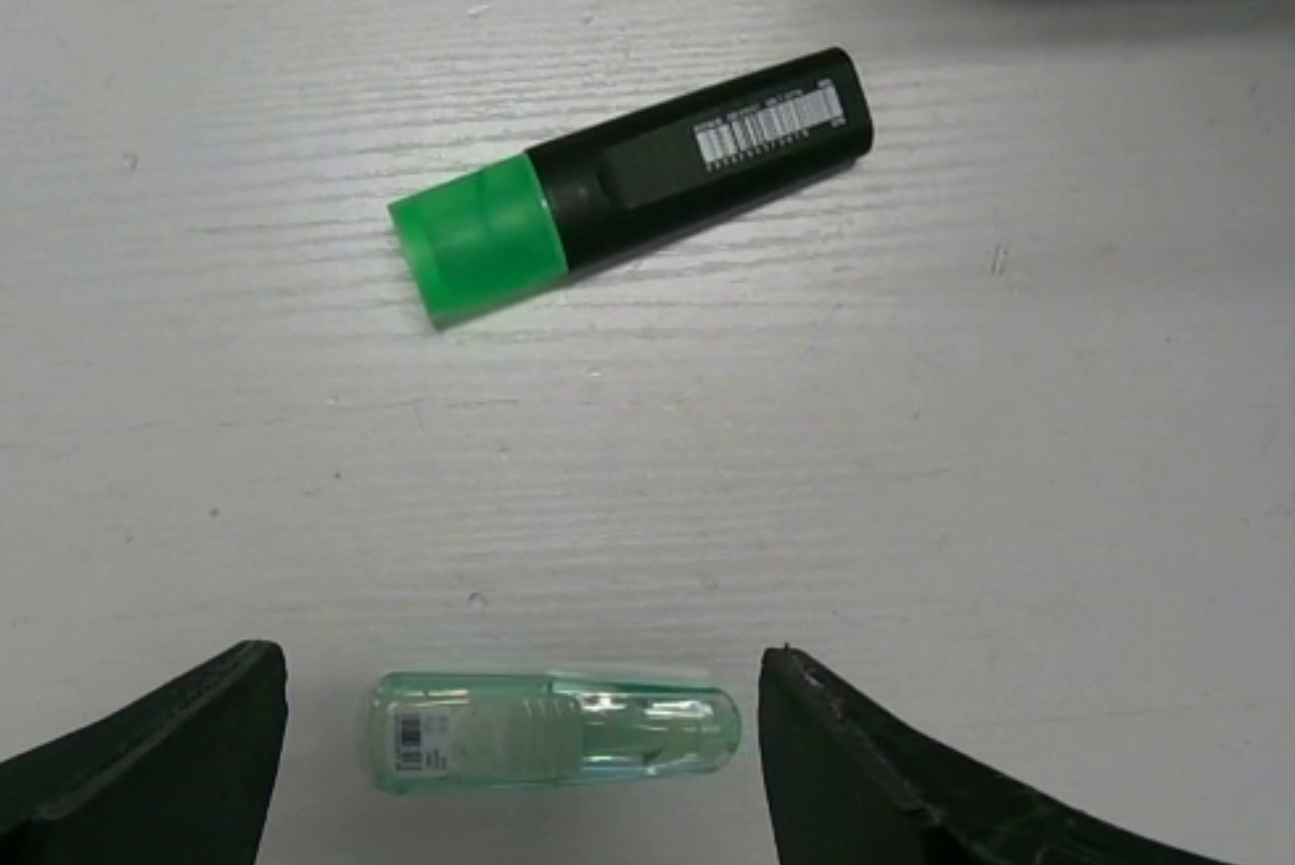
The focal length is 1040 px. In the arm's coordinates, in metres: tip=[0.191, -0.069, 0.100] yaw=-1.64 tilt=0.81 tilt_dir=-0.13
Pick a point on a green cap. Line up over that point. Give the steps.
Green cap: pixel (482, 244)
Where the gripper would land: (508, 593)
Error right in the picture ≈ -0.005 m
Error up in the picture ≈ 0.076 m
Picture right, in the arm's axes = (cos(yaw), sin(yaw)) = (cos(-1.64), sin(-1.64)) = (-0.069, -0.998)
Picture up, in the arm's axes = (-sin(yaw), cos(yaw)) = (0.998, -0.069)
Move = error right * picture right + error up * picture up = -0.005 * (-0.069, -0.998) + 0.076 * (0.998, -0.069) = (0.076, 0.000) m
Target = tip + move = (0.191, -0.069) + (0.076, 0.000) = (0.267, -0.069) m
Distance to move = sqrt(0.076^2 + 0.000^2) = 0.076 m
Lined up already (within 0.02 m)? 0.076 >= 0.02, so no
